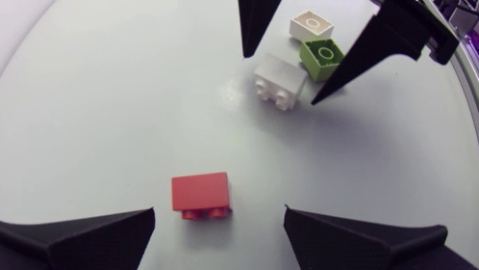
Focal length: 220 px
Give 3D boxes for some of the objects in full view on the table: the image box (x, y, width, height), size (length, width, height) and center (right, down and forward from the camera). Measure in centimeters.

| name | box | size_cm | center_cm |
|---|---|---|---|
| white toy brick | [254, 54, 54, 57] | [3.2, 2.7, 3.3] | [2.8, -3.2, 15.4] |

